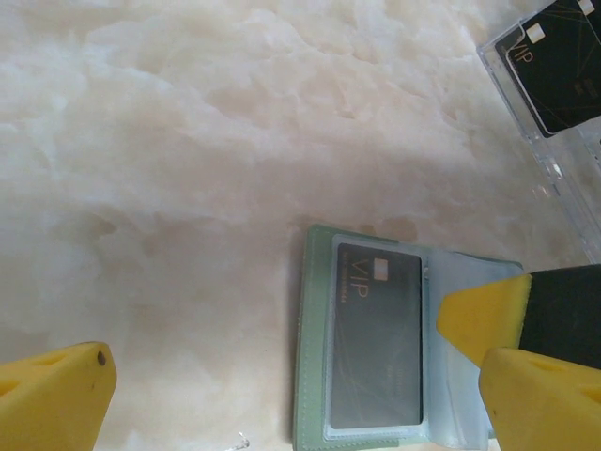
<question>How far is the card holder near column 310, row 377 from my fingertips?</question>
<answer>79mm</answer>
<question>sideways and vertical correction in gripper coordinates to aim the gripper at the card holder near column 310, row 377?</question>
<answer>right: 6mm, then down: 61mm</answer>
